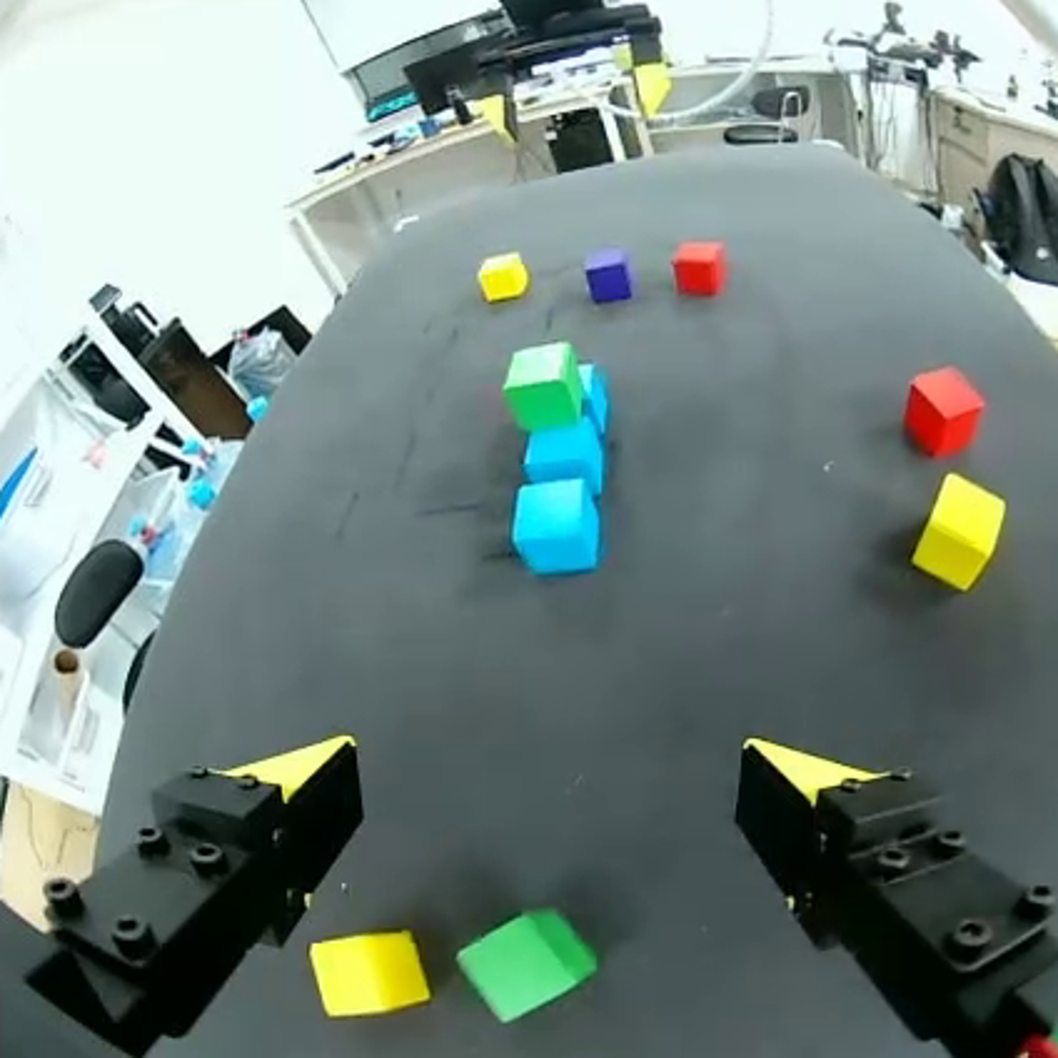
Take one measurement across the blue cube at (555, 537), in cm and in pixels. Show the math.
True span ≈ 4.0 cm
Edges: (555, 482), (555, 572)
Apparent span = 572 − 482 = 90 px
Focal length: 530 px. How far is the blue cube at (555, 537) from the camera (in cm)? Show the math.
Depth = focal length × true span ÷ apparent span = 530 × 4.0 ÷ 90 = 23.6 cm
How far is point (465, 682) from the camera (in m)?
0.225
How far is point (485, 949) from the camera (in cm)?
13.2
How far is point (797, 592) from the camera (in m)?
0.199
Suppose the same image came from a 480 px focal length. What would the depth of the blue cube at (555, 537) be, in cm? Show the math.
Depth = focal length × true span ÷ apparent span = 480 × 4.0 ÷ 90 = 21.3 cm
